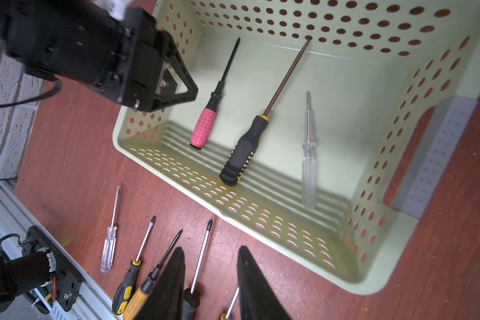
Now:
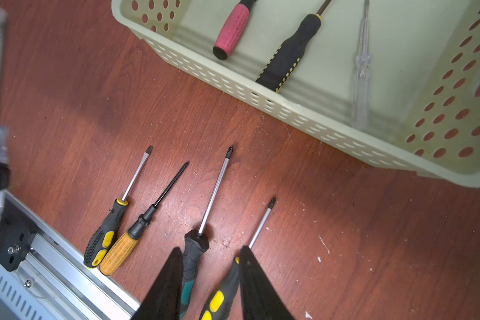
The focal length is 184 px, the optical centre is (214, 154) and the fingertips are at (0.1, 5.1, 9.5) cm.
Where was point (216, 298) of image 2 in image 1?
out of view
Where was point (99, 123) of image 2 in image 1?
[118, 197]
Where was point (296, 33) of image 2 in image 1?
[248, 131]
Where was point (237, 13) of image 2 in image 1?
[204, 117]
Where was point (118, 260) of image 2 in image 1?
[135, 311]
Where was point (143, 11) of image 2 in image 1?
[135, 130]
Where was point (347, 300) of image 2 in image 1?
out of view
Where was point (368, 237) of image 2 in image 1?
[331, 304]
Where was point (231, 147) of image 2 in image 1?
[210, 220]
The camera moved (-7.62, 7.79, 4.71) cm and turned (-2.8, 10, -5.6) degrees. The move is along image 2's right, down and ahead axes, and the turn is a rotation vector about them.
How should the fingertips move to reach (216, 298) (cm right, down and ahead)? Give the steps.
Match in image 1: out of view, so can't triangulate
Estimated depth ≈ 19.3 cm
Right of the camera ≈ 0.3 cm
Down from the camera ≈ 14.2 cm
From the fingertips = (right, down, depth) − fingertips = (0.3, 14.2, 19.3) − (0.1, 5.1, 9.5) = (0.2, 9.1, 9.8) cm
Between the fingers? no
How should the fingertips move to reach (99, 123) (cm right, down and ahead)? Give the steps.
Match in image 1: (118, 197)
Lens distortion: small, but non-square pixels can throw off triangulation
Estimated depth ≈ 25.4 cm
Right of the camera ≈ -15.9 cm
Down from the camera ≈ -4.0 cm
From the fingertips = (right, down, depth) − fingertips = (-15.9, -4.0, 25.4) − (0.1, 5.1, 9.5) = (-16.0, -9.1, 15.9) cm
Between the fingers? no
